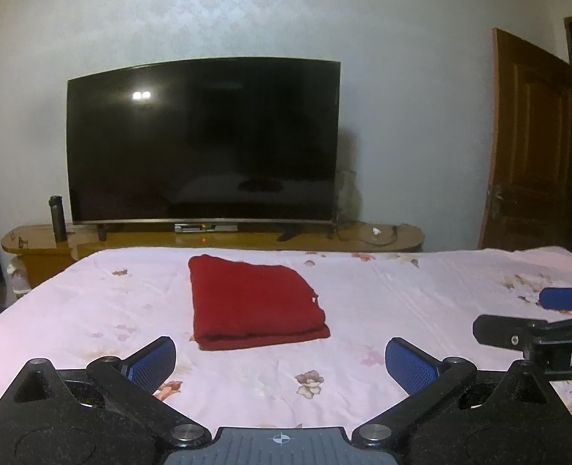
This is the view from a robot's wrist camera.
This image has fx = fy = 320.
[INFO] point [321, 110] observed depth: 1.2 m
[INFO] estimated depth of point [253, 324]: 0.5 m
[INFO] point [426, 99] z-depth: 1.5 m
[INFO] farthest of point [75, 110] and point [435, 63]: Point [435, 63]
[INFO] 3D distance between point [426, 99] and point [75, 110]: 1.7 m
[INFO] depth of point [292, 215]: 1.3 m
